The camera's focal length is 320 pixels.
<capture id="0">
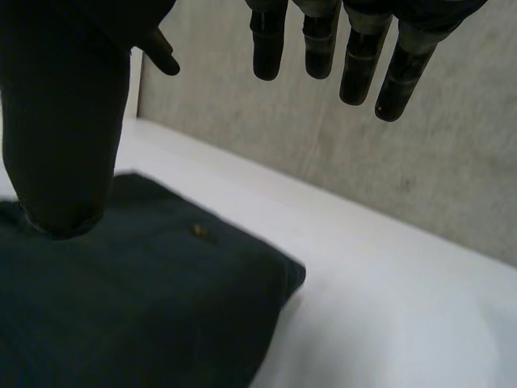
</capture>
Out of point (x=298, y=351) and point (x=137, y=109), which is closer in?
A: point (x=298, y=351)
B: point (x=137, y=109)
A
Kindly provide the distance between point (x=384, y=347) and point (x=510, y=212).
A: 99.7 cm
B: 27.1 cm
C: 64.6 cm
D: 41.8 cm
D
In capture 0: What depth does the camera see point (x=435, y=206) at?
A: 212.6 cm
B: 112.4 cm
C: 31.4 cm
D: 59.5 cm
D
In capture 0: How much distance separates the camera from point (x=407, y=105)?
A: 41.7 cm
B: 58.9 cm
B
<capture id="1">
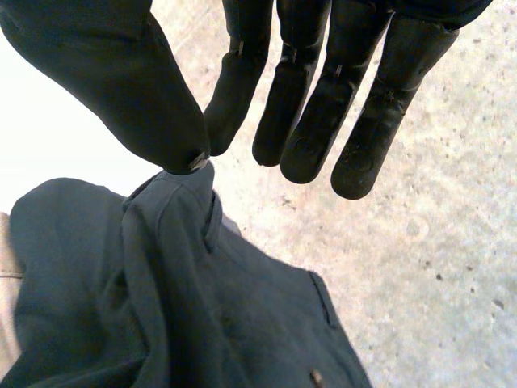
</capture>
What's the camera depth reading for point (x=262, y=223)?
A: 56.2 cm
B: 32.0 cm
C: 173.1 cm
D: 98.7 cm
A
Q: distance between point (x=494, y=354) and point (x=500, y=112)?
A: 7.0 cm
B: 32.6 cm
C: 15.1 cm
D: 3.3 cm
B
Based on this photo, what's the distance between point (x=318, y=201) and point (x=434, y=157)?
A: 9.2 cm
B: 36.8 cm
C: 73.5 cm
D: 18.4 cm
D
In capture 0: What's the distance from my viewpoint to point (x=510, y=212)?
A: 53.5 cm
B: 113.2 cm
A
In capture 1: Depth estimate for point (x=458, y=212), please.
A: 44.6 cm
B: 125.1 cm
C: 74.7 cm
A
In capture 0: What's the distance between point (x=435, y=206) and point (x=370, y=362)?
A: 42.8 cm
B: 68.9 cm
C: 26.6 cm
A
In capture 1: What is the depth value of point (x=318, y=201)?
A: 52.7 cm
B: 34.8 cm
A
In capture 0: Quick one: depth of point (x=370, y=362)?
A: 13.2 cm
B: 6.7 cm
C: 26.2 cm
C
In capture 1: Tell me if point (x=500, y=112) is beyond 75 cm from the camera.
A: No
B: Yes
A
